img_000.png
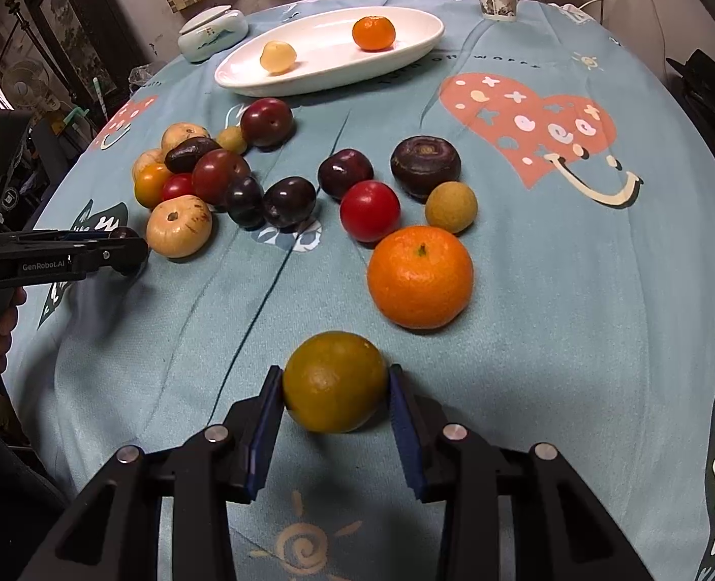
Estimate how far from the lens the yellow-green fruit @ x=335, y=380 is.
9.9 centimetres
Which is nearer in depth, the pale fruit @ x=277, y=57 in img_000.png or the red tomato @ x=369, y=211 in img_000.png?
The red tomato
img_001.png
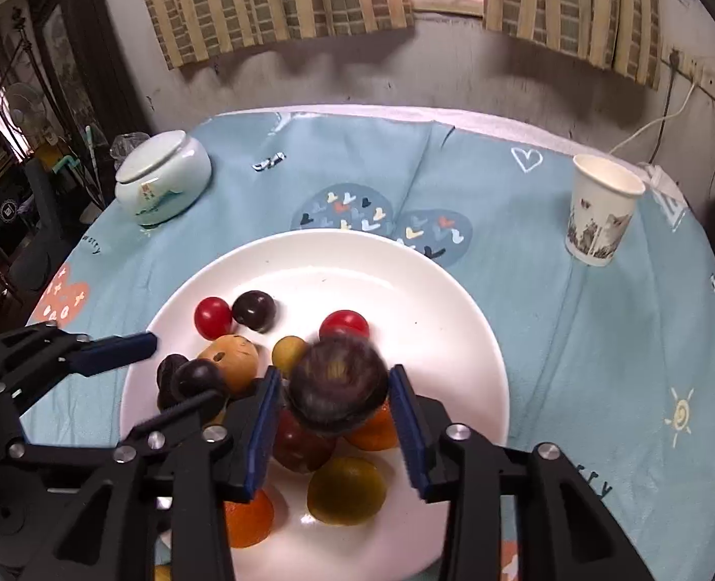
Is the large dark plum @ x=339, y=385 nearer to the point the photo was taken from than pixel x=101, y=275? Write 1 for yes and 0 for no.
1
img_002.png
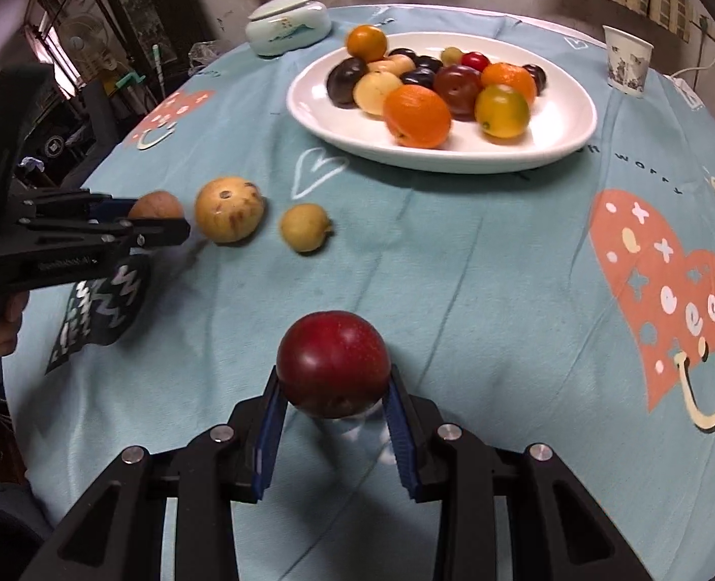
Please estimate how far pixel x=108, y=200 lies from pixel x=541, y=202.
27.8 centimetres
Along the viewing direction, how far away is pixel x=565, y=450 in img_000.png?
9.9 centimetres
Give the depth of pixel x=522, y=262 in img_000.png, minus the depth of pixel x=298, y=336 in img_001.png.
-7.7 centimetres
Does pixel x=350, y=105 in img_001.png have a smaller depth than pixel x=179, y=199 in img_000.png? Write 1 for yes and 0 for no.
0
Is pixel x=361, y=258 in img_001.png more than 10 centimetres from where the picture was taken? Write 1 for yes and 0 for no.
1
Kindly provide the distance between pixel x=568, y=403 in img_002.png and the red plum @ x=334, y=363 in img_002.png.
10.9 centimetres
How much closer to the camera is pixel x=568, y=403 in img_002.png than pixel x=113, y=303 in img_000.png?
6.6 centimetres
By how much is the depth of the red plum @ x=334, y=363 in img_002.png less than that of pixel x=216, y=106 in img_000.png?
17.5 centimetres
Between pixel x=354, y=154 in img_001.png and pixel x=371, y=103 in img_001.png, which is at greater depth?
Pixel x=371, y=103 in img_001.png
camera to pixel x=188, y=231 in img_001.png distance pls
31.0 centimetres
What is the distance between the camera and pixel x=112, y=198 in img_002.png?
15.6 centimetres
